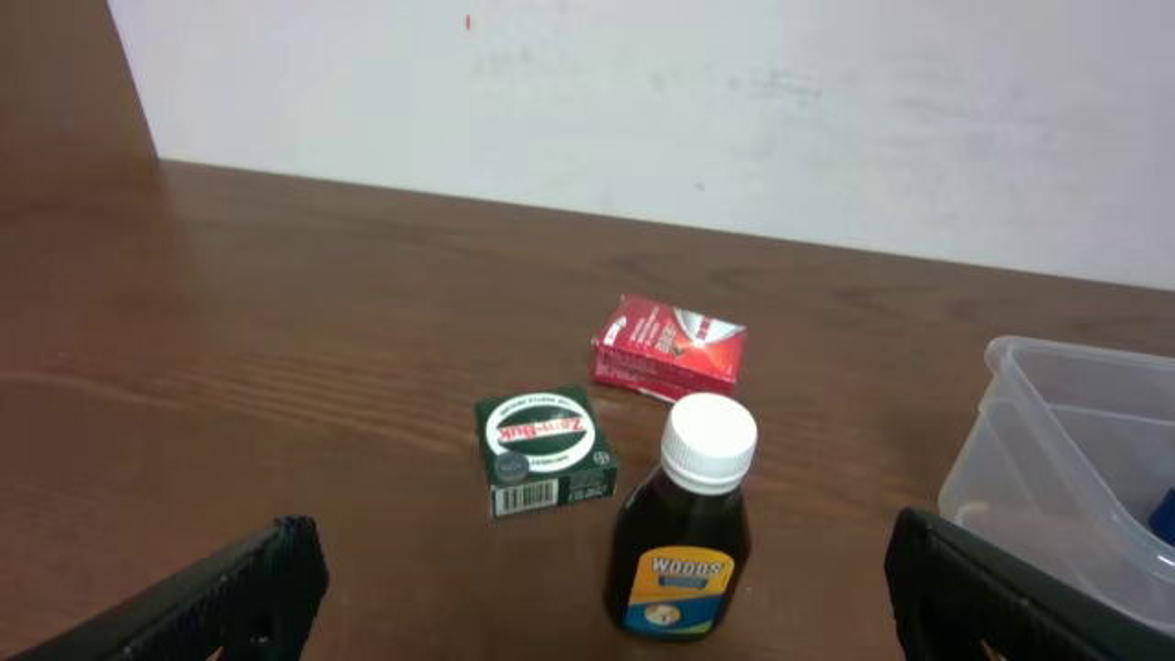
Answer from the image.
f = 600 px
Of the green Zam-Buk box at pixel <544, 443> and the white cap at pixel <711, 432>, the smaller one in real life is the white cap.
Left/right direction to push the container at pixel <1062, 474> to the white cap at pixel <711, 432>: left.
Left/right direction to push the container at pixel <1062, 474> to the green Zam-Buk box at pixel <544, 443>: left.
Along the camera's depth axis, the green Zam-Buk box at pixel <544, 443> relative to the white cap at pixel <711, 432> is farther.
